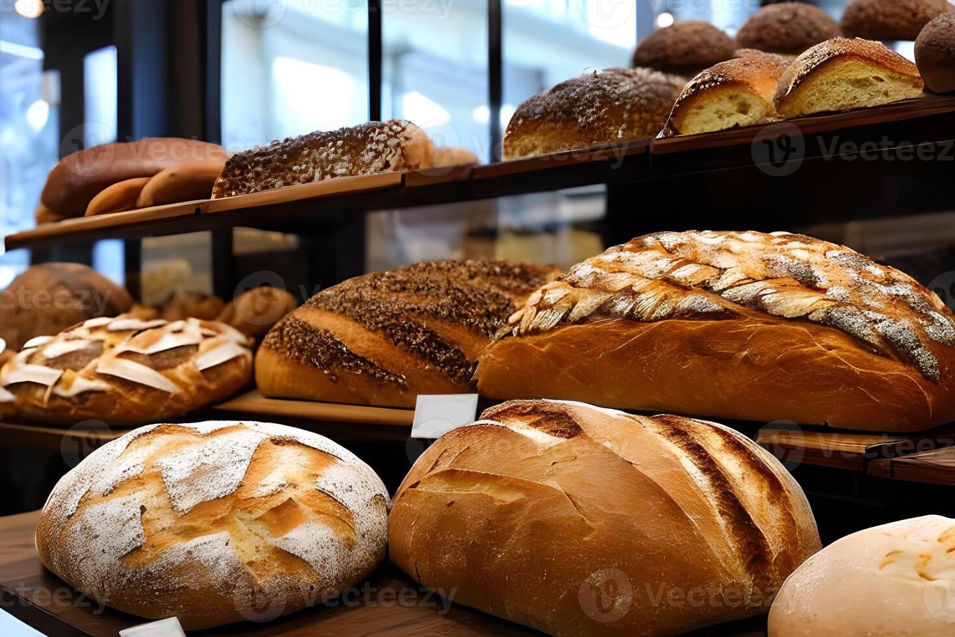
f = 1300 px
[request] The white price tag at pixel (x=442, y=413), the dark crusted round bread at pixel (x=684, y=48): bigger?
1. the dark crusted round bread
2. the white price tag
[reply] 1.
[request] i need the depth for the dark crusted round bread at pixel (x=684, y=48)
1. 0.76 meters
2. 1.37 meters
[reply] 2.
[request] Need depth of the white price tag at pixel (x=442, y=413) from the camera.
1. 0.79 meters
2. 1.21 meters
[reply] 2.
